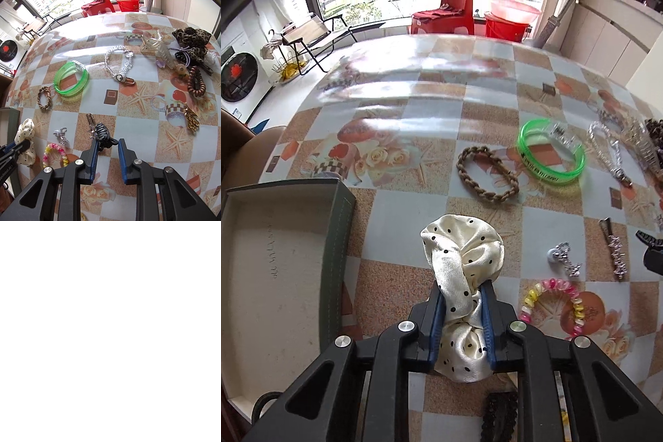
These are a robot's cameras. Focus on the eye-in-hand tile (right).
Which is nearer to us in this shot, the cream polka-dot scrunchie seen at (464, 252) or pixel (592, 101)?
cream polka-dot scrunchie seen at (464, 252)
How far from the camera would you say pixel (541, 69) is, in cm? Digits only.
24.4
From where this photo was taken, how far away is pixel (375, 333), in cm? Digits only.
14.7
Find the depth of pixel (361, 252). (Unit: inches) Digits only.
6.7
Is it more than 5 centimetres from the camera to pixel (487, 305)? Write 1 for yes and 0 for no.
1
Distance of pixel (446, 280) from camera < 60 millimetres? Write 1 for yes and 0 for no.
0
